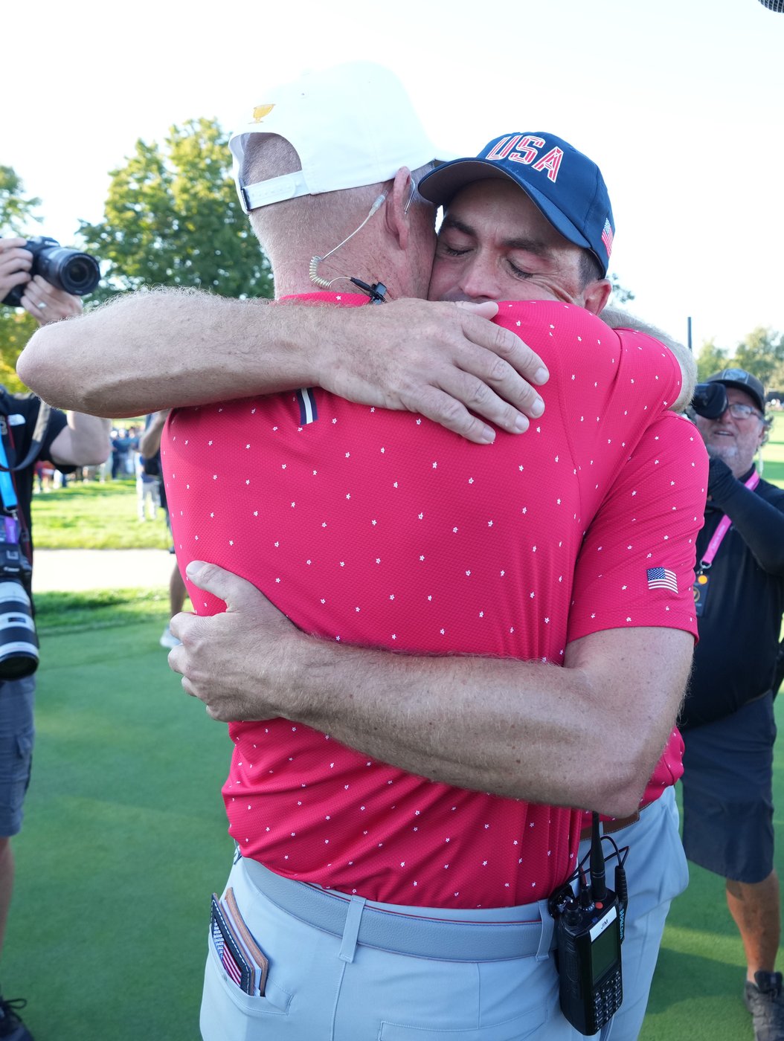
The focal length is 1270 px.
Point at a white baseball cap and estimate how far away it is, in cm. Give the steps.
Pixel: (335, 132)
Endpoints: (233, 159), (414, 111)
Apparent span = √((414 - 233)² + (159 - 111)²) = 187 px
Real span ≈ 19.7 cm
Depth = focal length · real span / apparent span = 1270 · 19.7 / 187 = 133.8 cm
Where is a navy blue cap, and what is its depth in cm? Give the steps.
Pixel: (542, 185)
Endpoints: (445, 163), (611, 210)
Apparent span = √((611 - 445)² + (210 - 163)²) = 173 px
Real span ≈ 19.4 cm
Depth = focal length · real span / apparent span = 1270 · 19.4 / 173 = 142.4 cm
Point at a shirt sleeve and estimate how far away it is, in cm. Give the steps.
Pixel: (646, 537)
Endpoints: (614, 627), (685, 419)
Apparent span = √((685 - 614)² + (627 - 419)²) = 220 px
Real span ≈ 21.9 cm
Depth = focal length · real span / apparent span = 1270 · 21.9 / 220 = 126.4 cm
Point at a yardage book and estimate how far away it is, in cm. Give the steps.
Pixel: (237, 946)
Endpoints: (216, 893), (258, 996)
Apparent span = √((258 - 216)² + (996 - 893)²) = 111 px
Real span ≈ 11.7 cm
Depth = focal length · real span / apparent span = 1270 · 11.7 / 111 = 133.9 cm
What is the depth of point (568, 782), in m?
1.17
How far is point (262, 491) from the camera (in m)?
1.23
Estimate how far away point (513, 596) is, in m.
1.19
